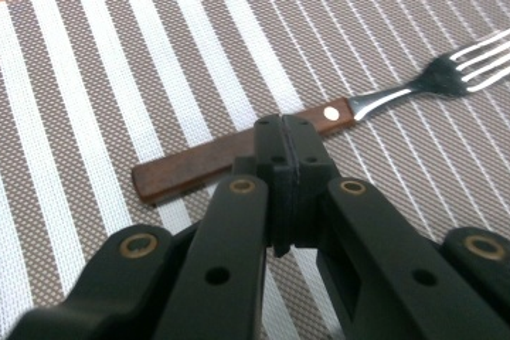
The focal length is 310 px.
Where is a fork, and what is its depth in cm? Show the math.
Position in the image: (449, 78)
Opposite edges: (450, 53), (468, 94)
Size in the image = √((468 - 450)² + (94 - 53)²) = 45 px
Actual size ≈ 2.3 cm
Depth = focal length × actual size / size in the image = 310 × 2.3 / 45 = 15.8 cm
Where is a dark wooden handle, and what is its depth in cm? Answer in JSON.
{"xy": [166, 176], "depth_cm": 12.0}
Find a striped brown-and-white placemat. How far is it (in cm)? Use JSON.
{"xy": [105, 82], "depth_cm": 14.0}
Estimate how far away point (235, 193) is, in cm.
7.6
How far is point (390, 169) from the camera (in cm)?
13.7
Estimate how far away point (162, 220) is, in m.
0.126
